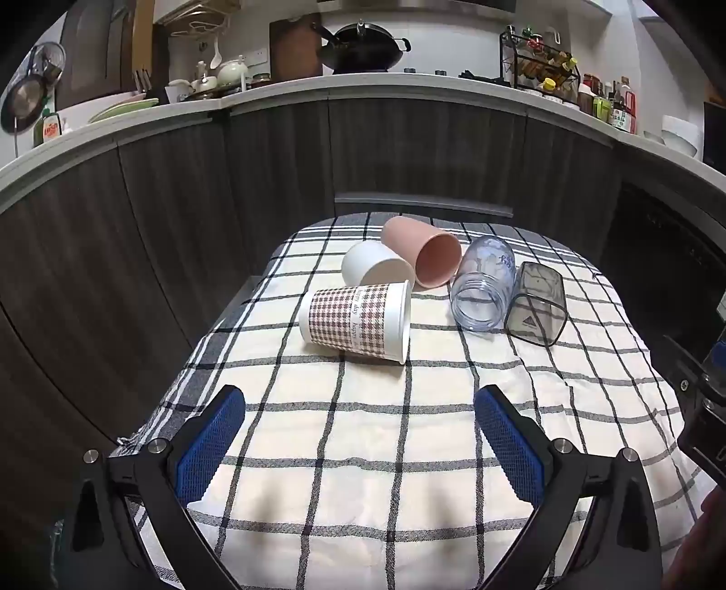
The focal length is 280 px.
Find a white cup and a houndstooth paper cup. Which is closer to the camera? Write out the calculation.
White cup: at (369, 263), depth ≈ 27.6 cm
Houndstooth paper cup: at (366, 320), depth ≈ 22.3 cm
Comparison: 22.3 < 27.6
Closer to the camera: houndstooth paper cup
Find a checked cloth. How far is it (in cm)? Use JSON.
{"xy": [359, 472], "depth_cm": 17.3}
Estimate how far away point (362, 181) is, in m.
0.814
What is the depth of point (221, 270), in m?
0.905
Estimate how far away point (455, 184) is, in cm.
76.6
